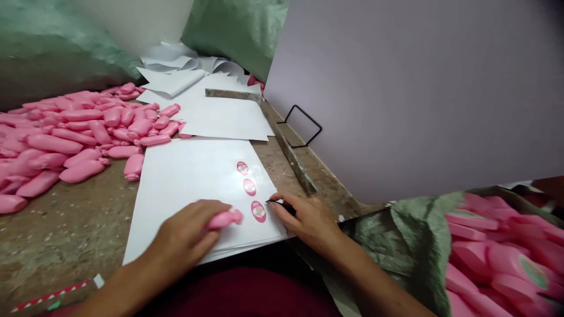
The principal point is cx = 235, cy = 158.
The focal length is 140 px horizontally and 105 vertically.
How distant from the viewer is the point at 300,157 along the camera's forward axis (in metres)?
0.379

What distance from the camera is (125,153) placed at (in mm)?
339

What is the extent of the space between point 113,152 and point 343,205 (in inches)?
21.88

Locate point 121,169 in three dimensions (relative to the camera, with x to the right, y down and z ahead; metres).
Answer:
(-0.273, 0.036, 0.330)

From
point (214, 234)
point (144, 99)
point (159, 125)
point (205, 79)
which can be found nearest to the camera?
point (214, 234)

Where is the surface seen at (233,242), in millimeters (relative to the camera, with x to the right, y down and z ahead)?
(-3, 178, 221)

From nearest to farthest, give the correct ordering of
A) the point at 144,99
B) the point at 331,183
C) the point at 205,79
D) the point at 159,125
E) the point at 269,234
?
the point at 269,234 → the point at 331,183 → the point at 159,125 → the point at 144,99 → the point at 205,79

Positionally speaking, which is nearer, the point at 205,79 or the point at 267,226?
the point at 267,226

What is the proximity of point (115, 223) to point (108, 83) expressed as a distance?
627 millimetres

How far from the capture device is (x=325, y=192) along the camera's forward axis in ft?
1.023

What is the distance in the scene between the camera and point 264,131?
0.430 meters

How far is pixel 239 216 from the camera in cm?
19.6

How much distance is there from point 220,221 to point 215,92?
23.14 inches

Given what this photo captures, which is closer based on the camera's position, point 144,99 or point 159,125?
point 159,125

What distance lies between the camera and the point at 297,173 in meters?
0.333

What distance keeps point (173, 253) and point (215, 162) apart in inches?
8.75

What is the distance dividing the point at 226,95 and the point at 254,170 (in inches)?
17.53

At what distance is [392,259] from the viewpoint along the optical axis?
0.242m

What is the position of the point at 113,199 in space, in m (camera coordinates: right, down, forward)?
(-0.251, 0.112, 0.285)

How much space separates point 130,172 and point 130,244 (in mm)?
179

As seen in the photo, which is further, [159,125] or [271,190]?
[159,125]

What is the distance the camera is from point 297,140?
1.374ft

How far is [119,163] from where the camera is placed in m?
0.343
